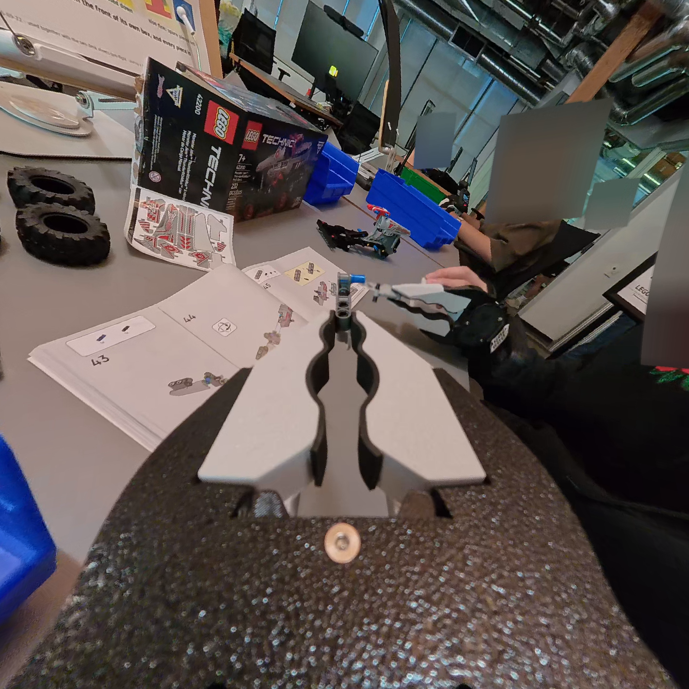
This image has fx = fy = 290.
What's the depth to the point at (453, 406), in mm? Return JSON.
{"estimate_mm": 82}
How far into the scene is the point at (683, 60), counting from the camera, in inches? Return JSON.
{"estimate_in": 94}
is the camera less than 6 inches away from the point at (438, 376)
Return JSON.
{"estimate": true}
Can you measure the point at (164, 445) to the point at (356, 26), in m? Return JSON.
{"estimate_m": 7.01}
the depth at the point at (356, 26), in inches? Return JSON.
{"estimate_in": 186}
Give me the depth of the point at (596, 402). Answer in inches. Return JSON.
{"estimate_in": 12}
